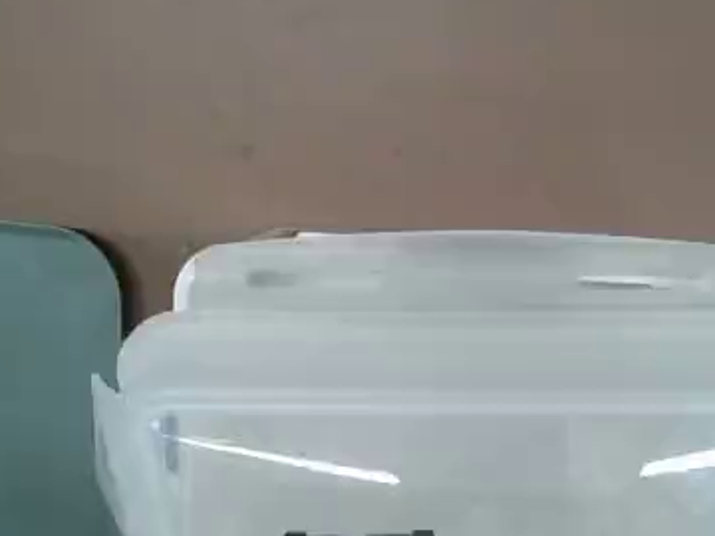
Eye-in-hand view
Work out whether pixel (507, 161) or pixel (225, 261) is the more distant one. -> Pixel (507, 161)
What's the camera's distance to pixel (279, 6)? -> 357mm
Does pixel (350, 177) lie beyond 300mm of the camera? Answer yes or no. -> Yes
I'm checking: pixel (80, 171) further than 900mm from the camera? Answer yes or no. -> No
Give me the depth of pixel (112, 348). -> 383mm
How far back from the lens is pixel (58, 120)? -> 372mm
How much is the distance from pixel (279, 6) to pixel (80, 171)? -> 121mm
